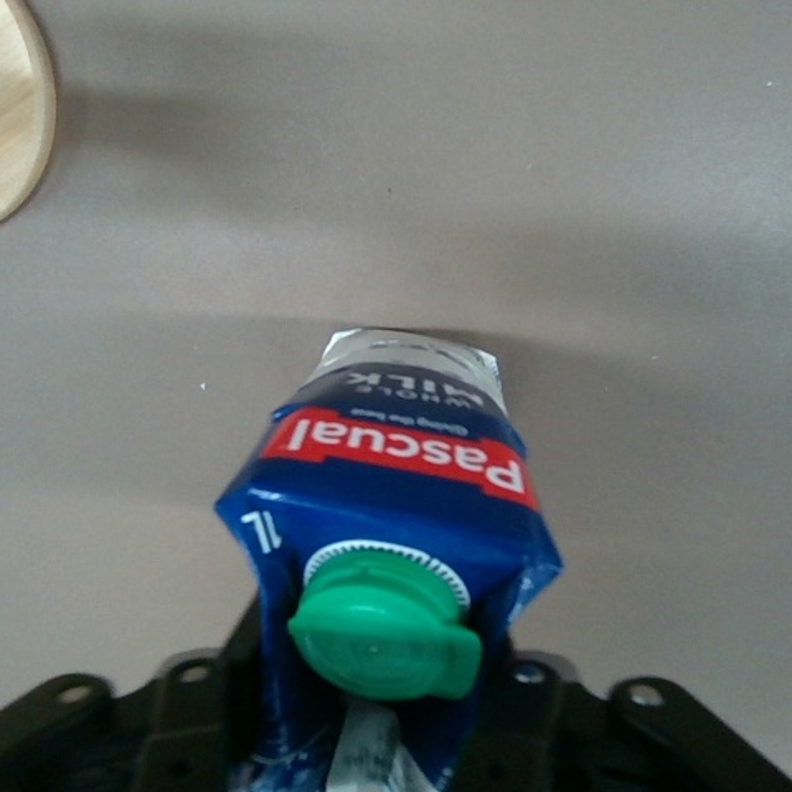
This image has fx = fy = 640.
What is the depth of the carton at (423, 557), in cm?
12.0
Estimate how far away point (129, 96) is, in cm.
26.5
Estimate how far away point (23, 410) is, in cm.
30.7
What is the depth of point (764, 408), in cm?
30.0
